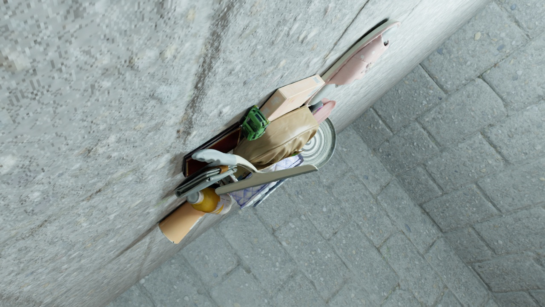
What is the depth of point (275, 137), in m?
0.817
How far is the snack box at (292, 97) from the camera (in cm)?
77.8
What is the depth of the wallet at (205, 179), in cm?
88.5
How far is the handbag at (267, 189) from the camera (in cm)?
101.8
